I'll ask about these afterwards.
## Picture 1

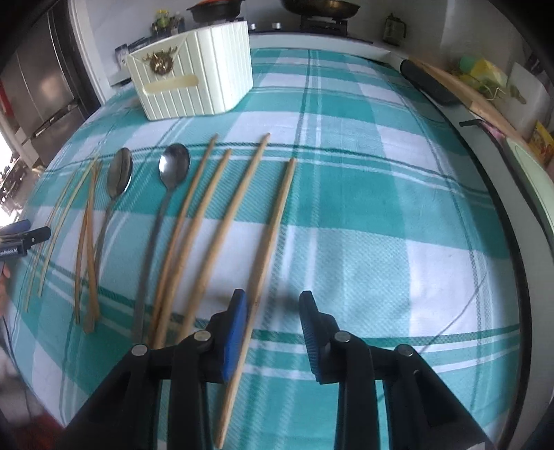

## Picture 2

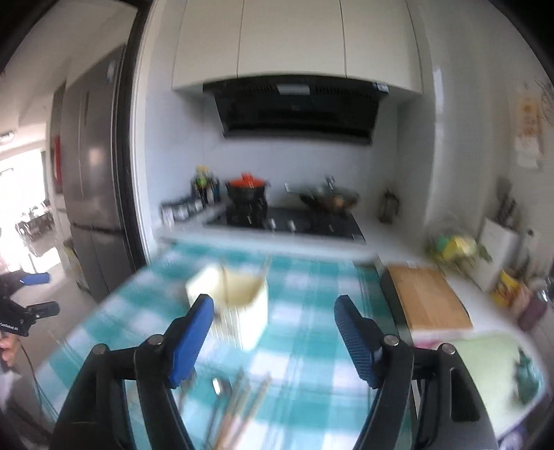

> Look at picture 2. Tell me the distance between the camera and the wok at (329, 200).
92.6 centimetres.
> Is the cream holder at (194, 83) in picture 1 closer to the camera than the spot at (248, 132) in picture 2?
Yes.
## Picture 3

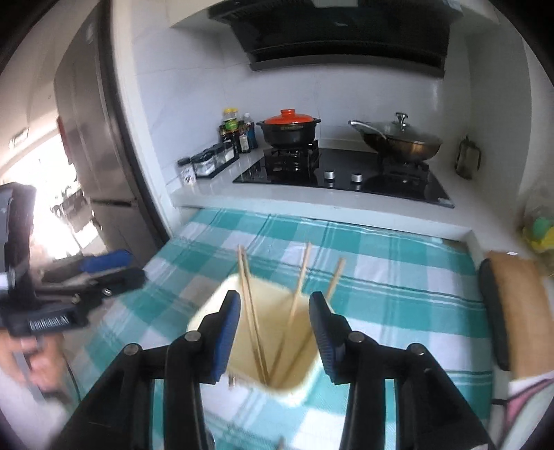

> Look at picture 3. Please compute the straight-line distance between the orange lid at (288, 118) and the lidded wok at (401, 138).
40.4 centimetres.
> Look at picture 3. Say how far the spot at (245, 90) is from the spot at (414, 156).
88.8 centimetres.
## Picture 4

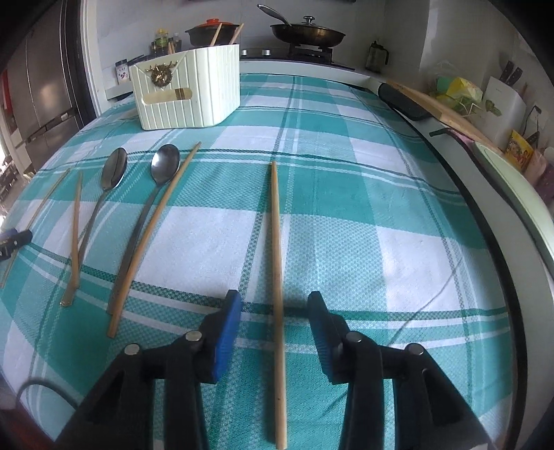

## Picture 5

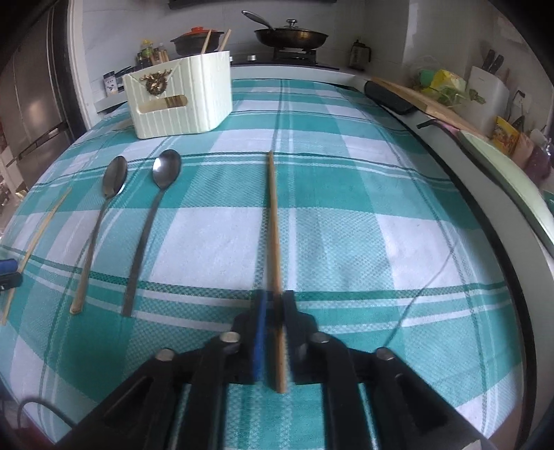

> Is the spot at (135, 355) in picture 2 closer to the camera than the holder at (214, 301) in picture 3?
Yes.
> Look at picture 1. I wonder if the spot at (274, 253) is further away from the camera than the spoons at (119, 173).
No.
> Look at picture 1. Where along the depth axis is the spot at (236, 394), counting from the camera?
10.1 centimetres.
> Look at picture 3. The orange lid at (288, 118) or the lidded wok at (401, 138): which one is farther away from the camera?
The orange lid.
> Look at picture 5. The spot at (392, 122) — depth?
36.1 centimetres.
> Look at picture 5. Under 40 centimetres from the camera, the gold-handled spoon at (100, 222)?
Yes.
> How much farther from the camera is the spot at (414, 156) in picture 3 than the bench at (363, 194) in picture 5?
34.1 centimetres.
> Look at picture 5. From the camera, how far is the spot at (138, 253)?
14.7 centimetres.
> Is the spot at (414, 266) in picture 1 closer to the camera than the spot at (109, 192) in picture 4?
Yes.
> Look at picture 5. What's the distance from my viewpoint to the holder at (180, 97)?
23.3 centimetres.
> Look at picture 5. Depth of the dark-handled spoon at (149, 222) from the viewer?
16.8 centimetres.
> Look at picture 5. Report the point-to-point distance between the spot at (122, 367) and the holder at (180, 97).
31.9 centimetres.
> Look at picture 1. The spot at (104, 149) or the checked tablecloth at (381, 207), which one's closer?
The checked tablecloth at (381, 207).
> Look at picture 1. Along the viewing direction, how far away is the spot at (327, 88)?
28.2 centimetres.
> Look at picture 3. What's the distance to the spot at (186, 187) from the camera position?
78.3 centimetres.
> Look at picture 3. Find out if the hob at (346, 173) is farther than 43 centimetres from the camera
Yes.
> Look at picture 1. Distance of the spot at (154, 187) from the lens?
18.4 centimetres.
